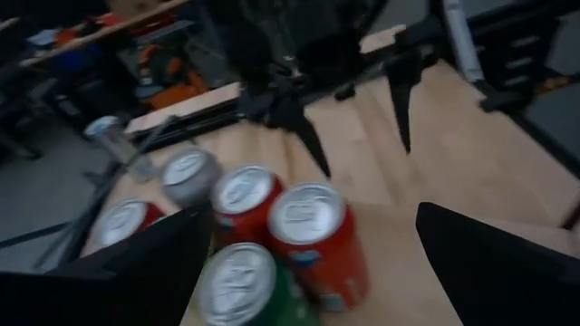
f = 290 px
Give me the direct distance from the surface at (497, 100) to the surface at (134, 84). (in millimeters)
3032 millimeters
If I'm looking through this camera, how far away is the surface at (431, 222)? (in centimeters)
9.8 centimeters
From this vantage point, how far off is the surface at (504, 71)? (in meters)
0.598 meters
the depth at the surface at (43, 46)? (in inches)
97.7 inches
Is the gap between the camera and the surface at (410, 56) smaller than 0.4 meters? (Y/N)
Y
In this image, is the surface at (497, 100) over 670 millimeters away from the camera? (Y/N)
N
